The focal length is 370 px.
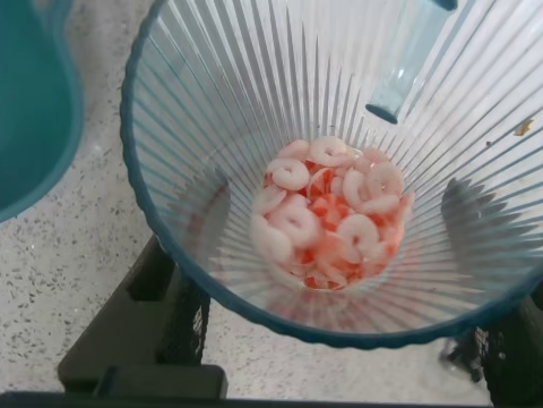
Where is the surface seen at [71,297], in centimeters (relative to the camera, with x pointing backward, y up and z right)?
(-26.6, -6.5, -13.8)

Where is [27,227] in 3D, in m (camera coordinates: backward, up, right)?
(-0.251, -0.015, -0.157)

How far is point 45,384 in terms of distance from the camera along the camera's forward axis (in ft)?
0.84

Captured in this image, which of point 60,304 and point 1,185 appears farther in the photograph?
point 60,304

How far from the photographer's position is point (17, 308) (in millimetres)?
248

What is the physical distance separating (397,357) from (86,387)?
1.693 ft

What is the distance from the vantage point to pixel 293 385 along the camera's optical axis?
38.7 centimetres

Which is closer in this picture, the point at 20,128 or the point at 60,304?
the point at 20,128

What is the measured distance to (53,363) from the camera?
26.0 centimetres

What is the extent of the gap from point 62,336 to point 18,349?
0.080ft

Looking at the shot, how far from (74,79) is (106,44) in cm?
10.4

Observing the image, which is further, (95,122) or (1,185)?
(95,122)

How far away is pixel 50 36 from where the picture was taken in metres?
0.19

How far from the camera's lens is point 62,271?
0.862 feet

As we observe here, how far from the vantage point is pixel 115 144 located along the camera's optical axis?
28.4cm

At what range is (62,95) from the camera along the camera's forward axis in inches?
7.72

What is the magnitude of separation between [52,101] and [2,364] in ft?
0.55
